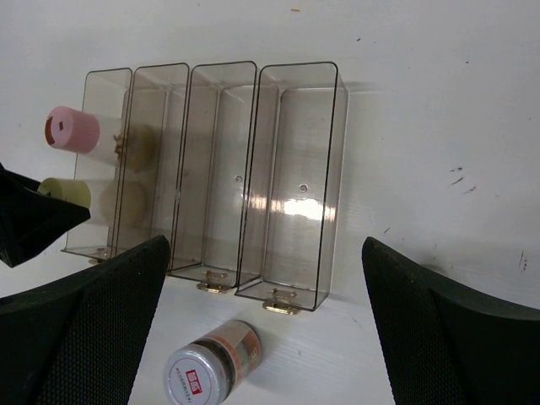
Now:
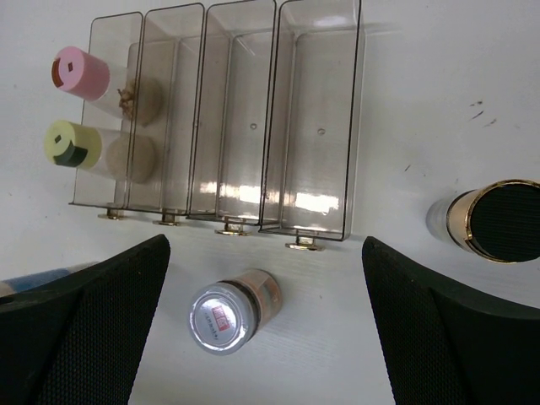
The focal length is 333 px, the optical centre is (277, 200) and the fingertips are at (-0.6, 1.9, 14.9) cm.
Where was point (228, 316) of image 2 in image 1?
[201, 381]
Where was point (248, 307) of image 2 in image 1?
[221, 372]
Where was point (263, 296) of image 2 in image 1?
[239, 356]
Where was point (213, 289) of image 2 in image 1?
[187, 352]
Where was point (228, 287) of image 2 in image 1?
[202, 350]
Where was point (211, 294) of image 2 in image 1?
[185, 358]
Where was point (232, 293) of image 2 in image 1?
[206, 356]
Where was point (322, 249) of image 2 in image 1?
[299, 311]
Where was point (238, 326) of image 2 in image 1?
[211, 390]
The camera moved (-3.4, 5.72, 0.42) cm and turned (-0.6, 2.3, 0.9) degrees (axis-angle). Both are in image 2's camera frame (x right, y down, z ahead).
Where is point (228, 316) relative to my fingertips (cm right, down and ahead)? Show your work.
Same point in image 1: (201, 381)
Lens distortion: small
Corrected for the turn = (201, 381) rotated by (0.6, -2.3, -0.9) degrees = (190, 380)
Disparity in y = 380 − 316 = 64 px
Pixels from centre = 380 − 200 = 180 px
Depth = (focal length × move down − pixels from centre × move ahead) ÷ disparity = (333 × 5.72 − 180 × 0.42) ÷ 64 = (1904.76 − 75.6) ÷ 64 = 1829.16 ÷ 64 = 28.6 cm
Right of the camera ≈ -4.3 cm
Down from the camera ≈ 10.1 cm
From the fingertips = (right, down, depth) − fingertips = (-4.3, 10.1, 28.6) − (-0.6, 1.9, 14.9) = (-3.7, 8.2, 13.7) cm
Between the fingers? no
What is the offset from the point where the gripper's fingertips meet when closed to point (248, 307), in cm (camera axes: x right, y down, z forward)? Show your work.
Same point in image 1: (221, 372)
Lens distortion: small
Corrected for the turn = (221, 372) rotated by (0.6, -2.3, -0.9) degrees = (210, 370)
Disparity in y = 370 − 307 = 63 px
Pixels from centre = 370 − 200 = 170 px
Depth = (focal length × move down − pixels from centre × move ahead) ÷ disparity = (333 × 5.72 − 170 × 0.42) ÷ 63 = (1904.76 − 71.4) ÷ 63 = 1833.36 ÷ 63 = 29.1 cm
Right of the camera = (x − centre x) × depth ÷ focal length = (248 − 277) × 29.1 ÷ 333 = -2.5 cm
Down from the camera = (y − centre y) × depth ÷ focal length = (307 − 200) × 29.1 ÷ 333 = 9.4 cm
From the fingertips = (right, down, depth) − fingertips = (-2.5, 9.4, 29.1) − (-0.6, 1.9, 14.9) = (-1.9, 7.5, 14.2) cm
Between the fingers? no
